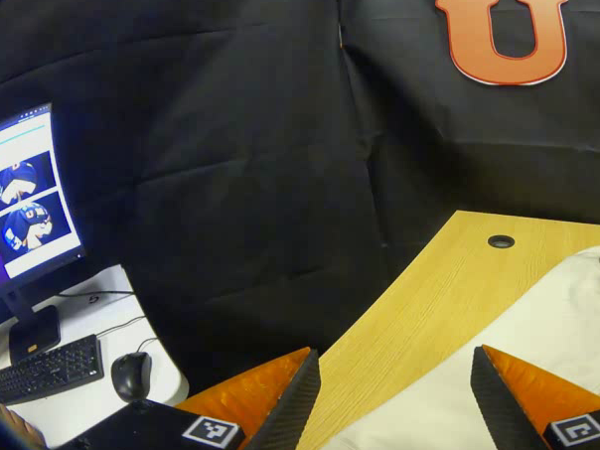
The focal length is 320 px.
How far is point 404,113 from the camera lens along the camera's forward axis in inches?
26.91

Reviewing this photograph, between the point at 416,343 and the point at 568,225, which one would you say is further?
the point at 568,225

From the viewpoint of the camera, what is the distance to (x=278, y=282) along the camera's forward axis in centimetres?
79.0

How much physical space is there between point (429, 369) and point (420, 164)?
582mm

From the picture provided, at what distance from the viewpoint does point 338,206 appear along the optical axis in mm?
774

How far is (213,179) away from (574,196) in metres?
0.789

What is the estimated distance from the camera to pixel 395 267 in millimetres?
872

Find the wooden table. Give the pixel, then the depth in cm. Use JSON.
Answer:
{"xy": [403, 316], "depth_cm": 38.4}

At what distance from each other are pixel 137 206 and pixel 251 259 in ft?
1.009

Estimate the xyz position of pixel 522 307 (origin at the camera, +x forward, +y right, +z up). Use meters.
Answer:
(0.311, 0.268, -0.122)

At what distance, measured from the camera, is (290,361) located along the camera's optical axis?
134mm

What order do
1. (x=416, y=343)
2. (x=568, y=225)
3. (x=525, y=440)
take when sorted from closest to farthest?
(x=525, y=440) < (x=416, y=343) < (x=568, y=225)

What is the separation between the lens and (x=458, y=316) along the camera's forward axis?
350mm

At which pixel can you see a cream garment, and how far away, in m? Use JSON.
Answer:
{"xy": [562, 346], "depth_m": 0.230}

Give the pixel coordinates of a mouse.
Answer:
(131, 374)

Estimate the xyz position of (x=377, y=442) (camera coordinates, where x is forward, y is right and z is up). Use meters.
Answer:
(0.217, 0.049, -0.222)

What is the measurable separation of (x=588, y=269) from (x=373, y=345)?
13.58 inches

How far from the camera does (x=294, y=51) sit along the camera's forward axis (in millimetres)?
637

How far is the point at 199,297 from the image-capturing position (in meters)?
0.747

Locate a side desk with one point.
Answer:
[80,411]

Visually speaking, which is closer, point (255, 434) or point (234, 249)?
point (255, 434)
